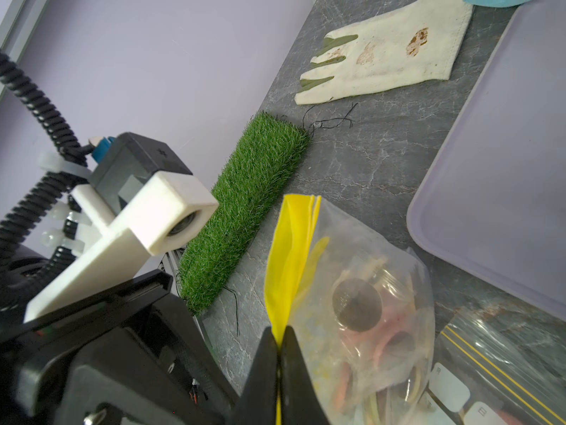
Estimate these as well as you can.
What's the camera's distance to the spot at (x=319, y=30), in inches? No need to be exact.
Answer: About 19 inches
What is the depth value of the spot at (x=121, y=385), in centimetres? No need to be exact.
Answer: About 9 centimetres
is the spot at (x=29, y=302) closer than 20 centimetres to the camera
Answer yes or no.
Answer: Yes
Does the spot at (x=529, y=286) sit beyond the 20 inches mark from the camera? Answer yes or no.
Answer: No
